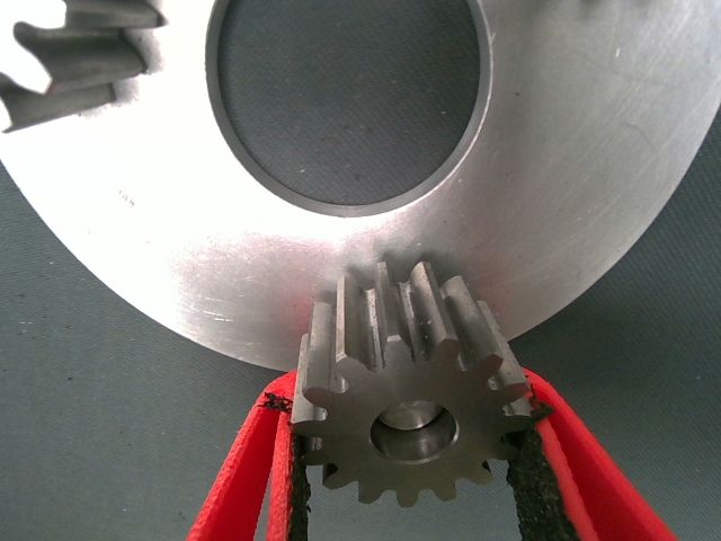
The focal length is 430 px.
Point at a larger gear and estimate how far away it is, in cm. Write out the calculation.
Position in the image: (411, 388)
Endpoints: (297, 387), (525, 381)
Size in pixels = sqrt((525 - 297)^2 + (387 - 381)^2) = 228 px
True size: about 3.8 cm
Distance = focal length * true size / size in pixels = 430 * 3.8 / 228 = 7.2 cm
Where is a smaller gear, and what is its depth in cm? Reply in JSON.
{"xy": [65, 50], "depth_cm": 6.8}
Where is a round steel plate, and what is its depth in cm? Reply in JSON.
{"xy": [584, 135], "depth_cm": 8.5}
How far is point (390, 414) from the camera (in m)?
0.08
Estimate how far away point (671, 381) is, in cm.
12.4
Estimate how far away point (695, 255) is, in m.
0.10
